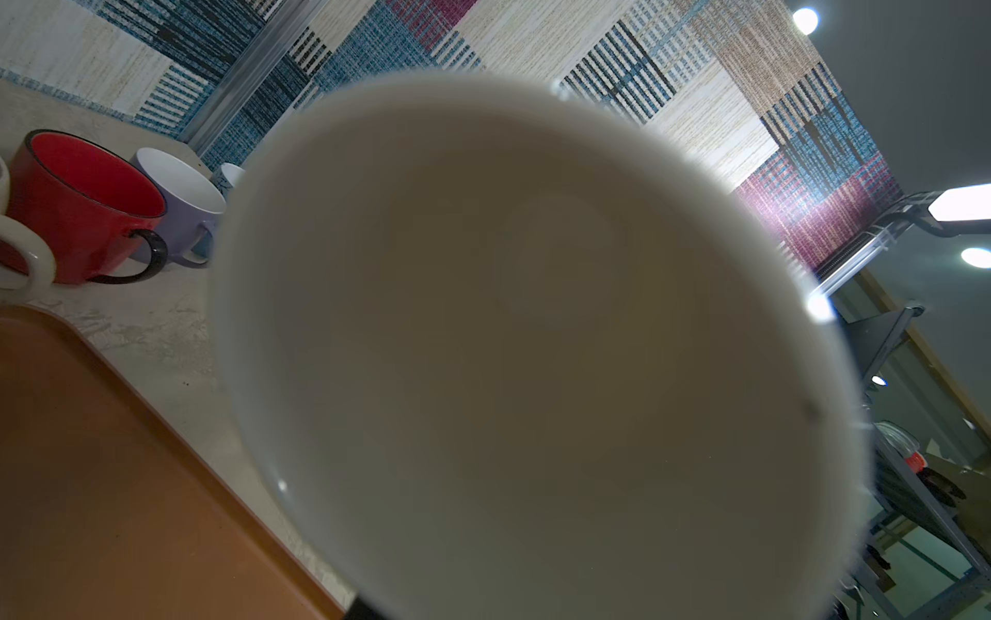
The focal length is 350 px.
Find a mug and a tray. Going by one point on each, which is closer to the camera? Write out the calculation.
Mug: at (91, 205), depth ≈ 26.4 cm
Tray: at (129, 537), depth ≈ 21.8 cm
Depths: 21.8 < 26.4
Answer: tray
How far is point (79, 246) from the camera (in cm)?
27.7
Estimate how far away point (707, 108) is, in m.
0.630
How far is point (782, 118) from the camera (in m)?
0.629
